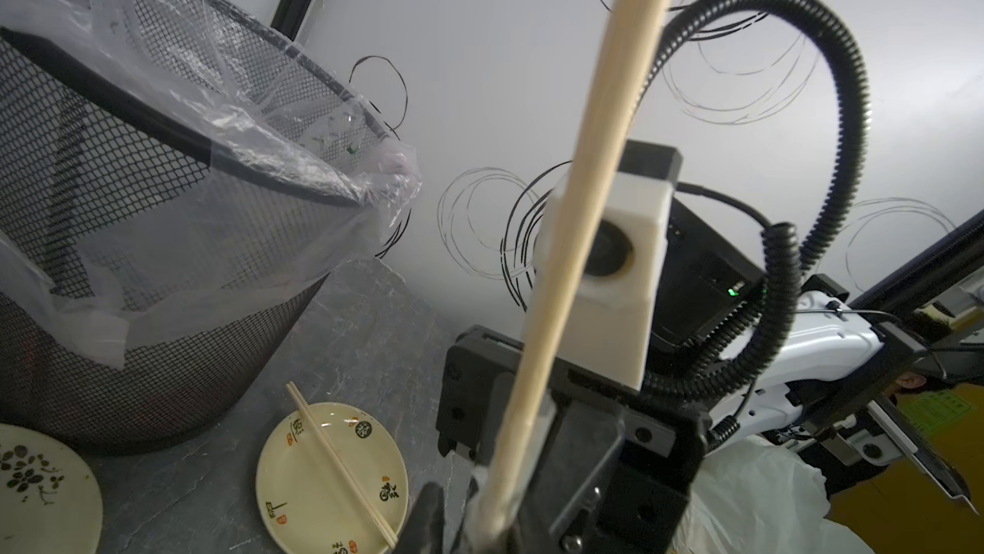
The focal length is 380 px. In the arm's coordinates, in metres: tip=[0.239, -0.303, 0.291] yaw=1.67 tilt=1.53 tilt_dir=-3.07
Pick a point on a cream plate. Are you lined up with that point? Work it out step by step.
Cream plate: pixel (285, 498)
Going straight down, the gripper lands: below the image
Gap right in the image ~ 0.012 m
Gap up in the image ~ 0.143 m
Image right, in the arm's axes = (cos(yaw), sin(yaw)) = (cos(1.67), sin(1.67)) = (-0.099, 0.995)
Image up, in the arm's axes = (-sin(yaw), cos(yaw)) = (-0.995, -0.099)
Move = gap right * image right + gap up * image up = 0.012 * (-0.099, 0.995) + 0.143 * (-0.995, -0.099) = (-0.143, -0.002) m
New position = tip + move = (0.239, -0.303) + (-0.143, -0.002) = (0.096, -0.305) m
Length of the move = sqrt((-0.143)**2 + (-0.002)**2) = 0.143 m
Lined up (within 0.02 m)? 0.143 >= 0.02, so no
